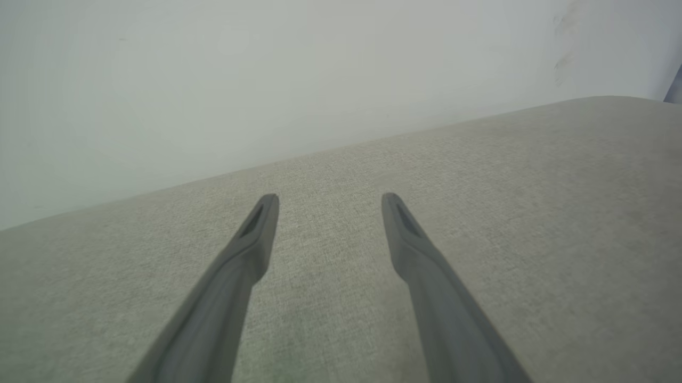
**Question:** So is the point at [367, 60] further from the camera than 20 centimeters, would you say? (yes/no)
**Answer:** Yes

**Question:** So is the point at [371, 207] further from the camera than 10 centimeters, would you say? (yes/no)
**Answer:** Yes

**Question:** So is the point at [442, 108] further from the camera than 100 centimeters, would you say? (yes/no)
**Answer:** No

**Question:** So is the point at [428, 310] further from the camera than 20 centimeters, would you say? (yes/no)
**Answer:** No

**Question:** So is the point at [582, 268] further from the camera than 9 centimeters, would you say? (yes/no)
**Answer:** Yes

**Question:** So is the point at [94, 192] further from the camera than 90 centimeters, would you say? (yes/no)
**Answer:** No

